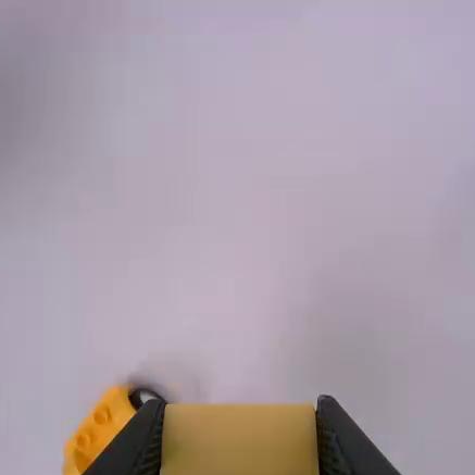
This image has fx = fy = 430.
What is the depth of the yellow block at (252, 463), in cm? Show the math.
True size ~ 3.0 cm
Edge pixels: (162, 463), (316, 463)
Apparent size = 316 - 162 = 154 px
Distance from the camera = focal length * true size / apparent size = 430 * 3.0 / 154 = 8.4 cm
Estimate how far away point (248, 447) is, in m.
0.083
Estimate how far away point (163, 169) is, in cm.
25.3
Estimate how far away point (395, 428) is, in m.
0.216
